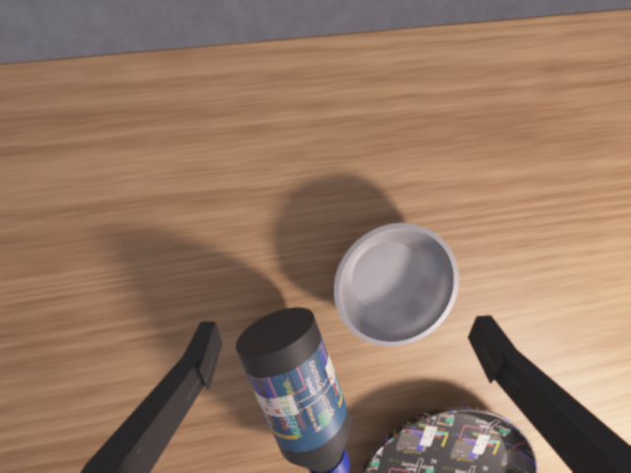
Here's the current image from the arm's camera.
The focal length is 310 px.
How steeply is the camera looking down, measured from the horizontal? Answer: 77 degrees
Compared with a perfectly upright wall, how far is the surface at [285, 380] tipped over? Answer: 89 degrees
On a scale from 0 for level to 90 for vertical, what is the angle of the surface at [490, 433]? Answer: 1 degree
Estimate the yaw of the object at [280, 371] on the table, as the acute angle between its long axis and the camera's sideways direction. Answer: 72 degrees
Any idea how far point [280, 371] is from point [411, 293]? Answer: 11.4 centimeters
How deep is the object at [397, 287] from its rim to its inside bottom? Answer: 2.0 centimeters
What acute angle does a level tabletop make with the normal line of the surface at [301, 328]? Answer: 0 degrees
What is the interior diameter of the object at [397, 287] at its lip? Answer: 8.2 centimeters
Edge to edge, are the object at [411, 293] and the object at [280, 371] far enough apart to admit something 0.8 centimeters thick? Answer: yes
